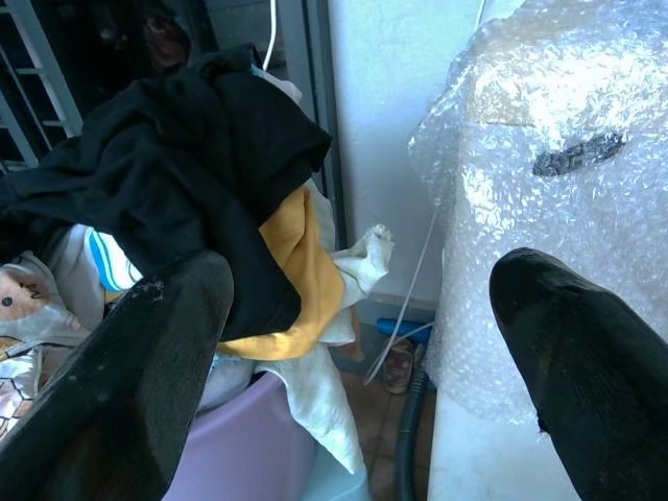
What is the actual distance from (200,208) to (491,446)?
0.465 m

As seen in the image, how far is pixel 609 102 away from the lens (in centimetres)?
28.3

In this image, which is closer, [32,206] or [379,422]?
[32,206]

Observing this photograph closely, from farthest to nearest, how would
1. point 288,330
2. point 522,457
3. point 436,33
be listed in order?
point 436,33
point 522,457
point 288,330

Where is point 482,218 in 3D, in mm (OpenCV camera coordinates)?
(116, -26, 352)

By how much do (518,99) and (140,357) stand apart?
0.318 m

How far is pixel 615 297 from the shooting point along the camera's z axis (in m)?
0.073

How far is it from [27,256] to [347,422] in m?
0.356

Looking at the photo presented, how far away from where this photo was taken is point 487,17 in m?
0.345

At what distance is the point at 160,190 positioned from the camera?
312 millimetres

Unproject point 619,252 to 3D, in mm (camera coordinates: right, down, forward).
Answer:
(204, 1, 313)

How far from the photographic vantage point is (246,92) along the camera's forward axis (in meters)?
0.387

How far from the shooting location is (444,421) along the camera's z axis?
1.819ft

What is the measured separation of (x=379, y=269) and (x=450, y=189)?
105 millimetres

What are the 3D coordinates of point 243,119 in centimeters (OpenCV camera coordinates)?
(-8.8, -11.7, 38.0)

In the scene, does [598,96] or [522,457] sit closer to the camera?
[598,96]

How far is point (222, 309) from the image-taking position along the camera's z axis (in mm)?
99

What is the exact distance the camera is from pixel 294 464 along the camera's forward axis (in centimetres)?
55.9

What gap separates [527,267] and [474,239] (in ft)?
0.930

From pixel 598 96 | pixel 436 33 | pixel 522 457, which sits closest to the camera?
pixel 598 96

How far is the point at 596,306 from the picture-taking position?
70 millimetres

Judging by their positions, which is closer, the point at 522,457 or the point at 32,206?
the point at 32,206

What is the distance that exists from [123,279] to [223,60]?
216 millimetres
